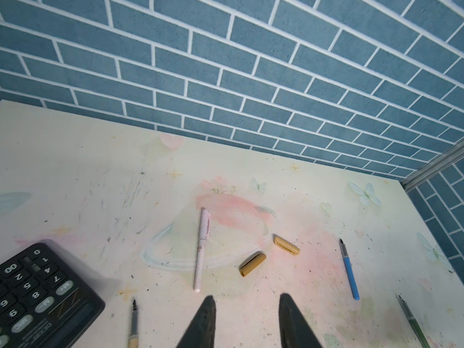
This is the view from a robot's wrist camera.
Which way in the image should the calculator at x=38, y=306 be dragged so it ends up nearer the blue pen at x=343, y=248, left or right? right
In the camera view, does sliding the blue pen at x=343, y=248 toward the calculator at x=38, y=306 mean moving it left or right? left
